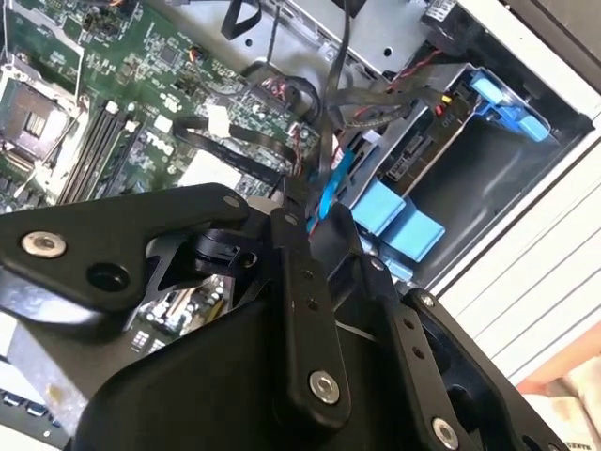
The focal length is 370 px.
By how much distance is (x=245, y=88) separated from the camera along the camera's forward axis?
12.34 inches

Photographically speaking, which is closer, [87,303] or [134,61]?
[87,303]

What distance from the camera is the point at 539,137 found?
0.610 ft

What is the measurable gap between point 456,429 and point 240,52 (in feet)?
1.039

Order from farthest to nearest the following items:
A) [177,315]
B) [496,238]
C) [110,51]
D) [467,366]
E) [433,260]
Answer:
[177,315]
[110,51]
[433,260]
[496,238]
[467,366]

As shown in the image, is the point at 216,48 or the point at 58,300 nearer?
the point at 58,300

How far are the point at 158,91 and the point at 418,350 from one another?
1.019ft

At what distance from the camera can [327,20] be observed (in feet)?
0.733

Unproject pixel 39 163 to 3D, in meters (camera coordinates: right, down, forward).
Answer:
(-0.241, -0.057, 0.341)

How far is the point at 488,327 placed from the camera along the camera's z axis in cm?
42.9

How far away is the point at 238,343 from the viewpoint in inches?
2.91

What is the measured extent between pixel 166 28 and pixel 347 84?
0.156 meters

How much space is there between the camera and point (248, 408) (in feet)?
0.208

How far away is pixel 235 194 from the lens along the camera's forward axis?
11.4 centimetres

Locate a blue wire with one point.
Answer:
(334, 179)

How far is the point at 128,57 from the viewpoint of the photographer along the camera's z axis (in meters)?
0.307

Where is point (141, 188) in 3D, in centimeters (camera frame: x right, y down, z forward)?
(-14.7, -3.4, 34.2)

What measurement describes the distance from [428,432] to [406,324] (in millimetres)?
30
